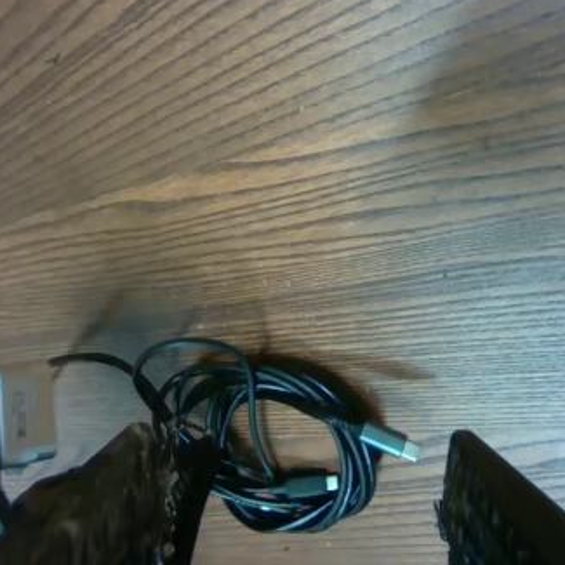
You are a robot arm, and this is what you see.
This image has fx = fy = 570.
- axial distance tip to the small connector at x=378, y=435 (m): 0.154
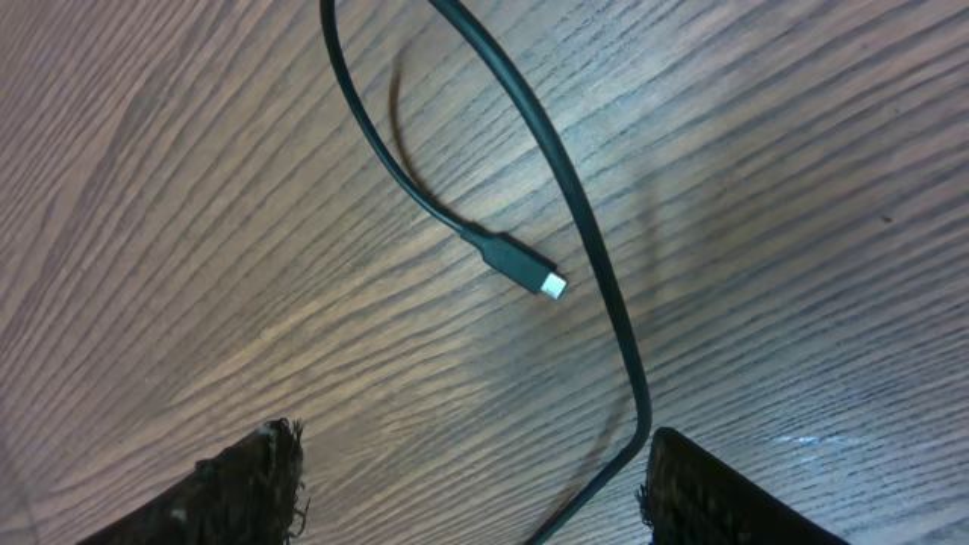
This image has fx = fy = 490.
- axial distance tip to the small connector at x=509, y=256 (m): 0.088
